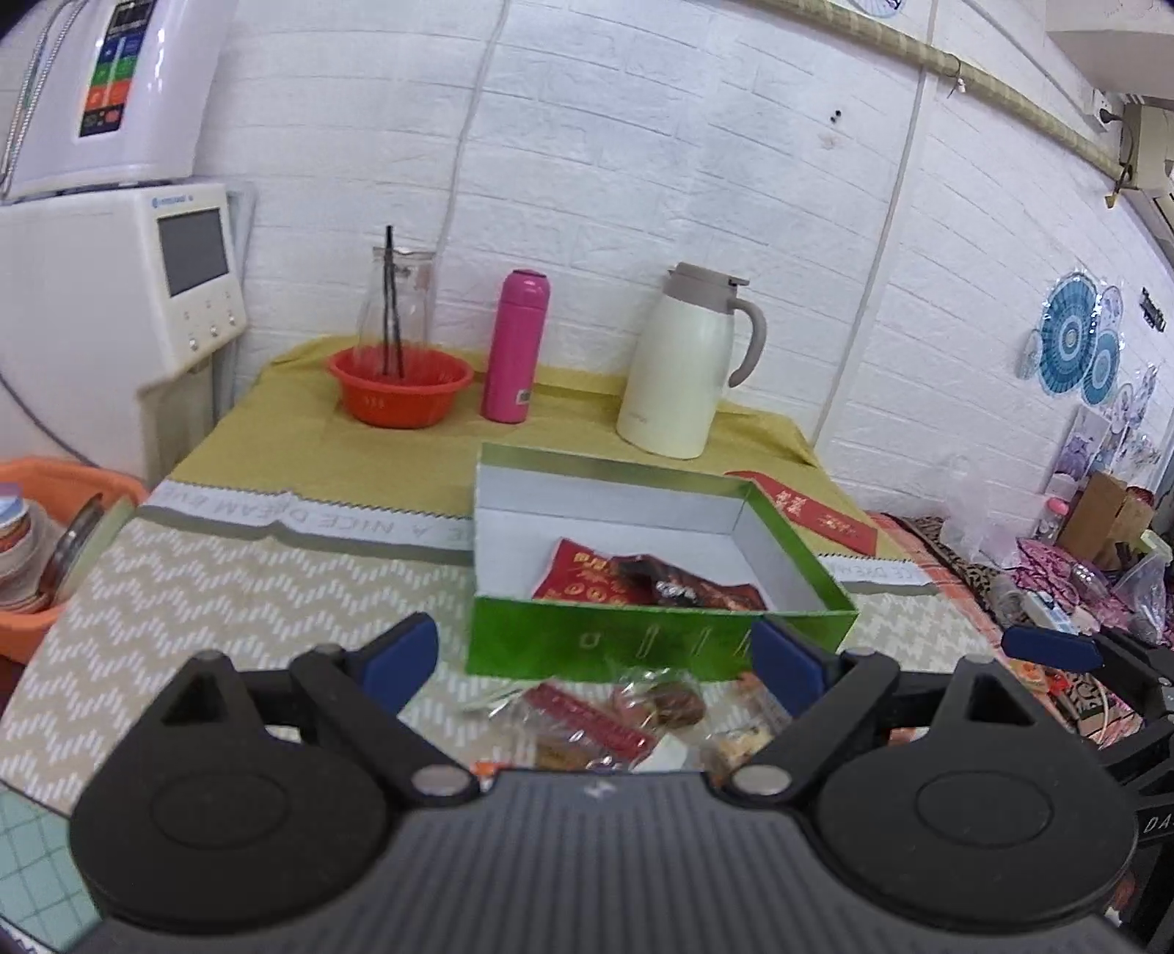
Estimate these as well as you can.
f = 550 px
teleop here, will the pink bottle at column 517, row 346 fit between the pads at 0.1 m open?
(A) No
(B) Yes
B
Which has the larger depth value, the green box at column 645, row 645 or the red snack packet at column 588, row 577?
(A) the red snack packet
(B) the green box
A
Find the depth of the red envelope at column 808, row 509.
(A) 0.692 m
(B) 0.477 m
A
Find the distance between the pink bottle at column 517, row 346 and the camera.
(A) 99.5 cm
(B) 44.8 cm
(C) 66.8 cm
C
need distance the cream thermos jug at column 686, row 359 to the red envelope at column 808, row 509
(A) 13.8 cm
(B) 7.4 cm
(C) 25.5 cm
C
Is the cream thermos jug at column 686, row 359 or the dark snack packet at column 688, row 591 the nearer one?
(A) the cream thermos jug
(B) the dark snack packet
B
